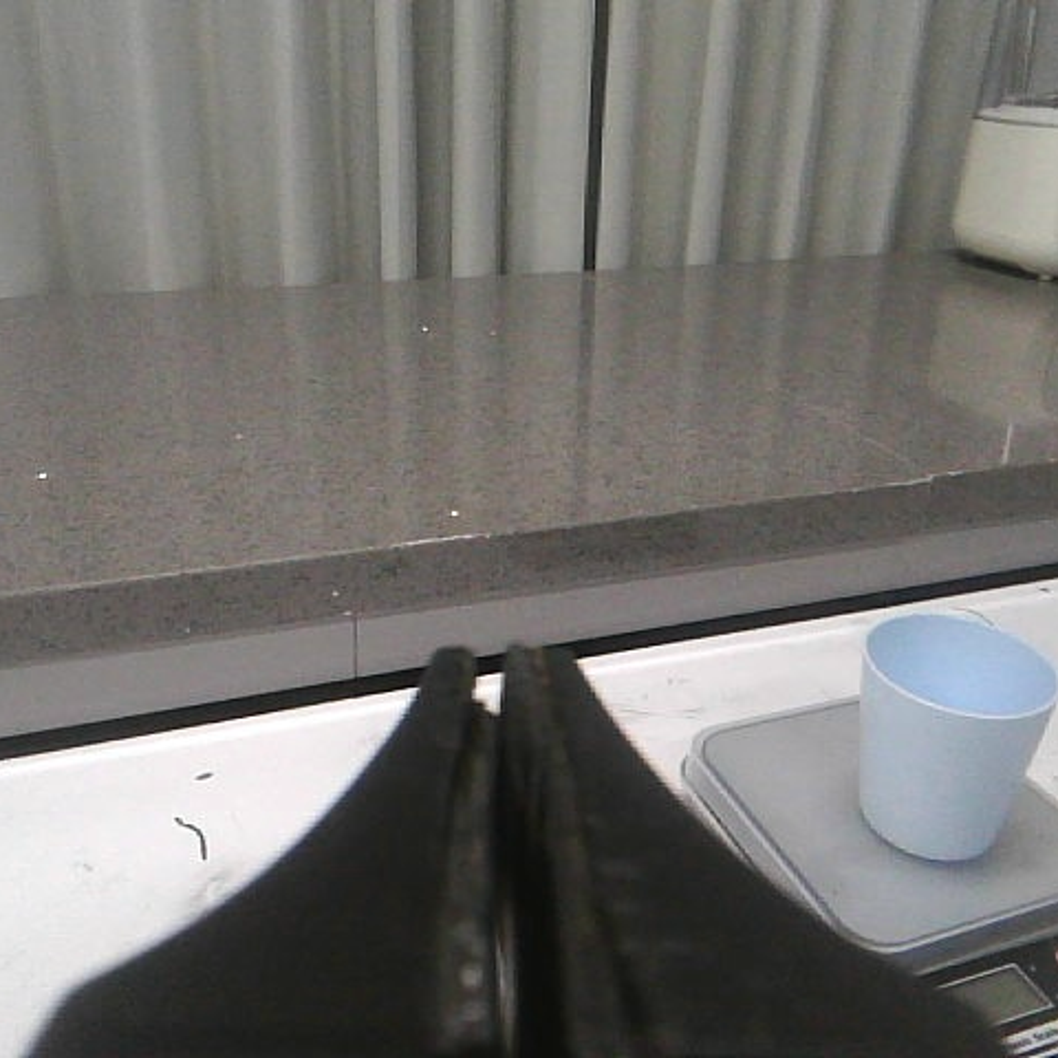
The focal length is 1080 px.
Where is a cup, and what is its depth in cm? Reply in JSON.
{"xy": [926, 770], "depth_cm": 43.3}
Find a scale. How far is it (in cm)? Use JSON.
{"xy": [1028, 926], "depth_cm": 43.8}
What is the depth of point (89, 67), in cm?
105.6
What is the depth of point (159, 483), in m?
0.667
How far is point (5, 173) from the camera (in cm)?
105.0
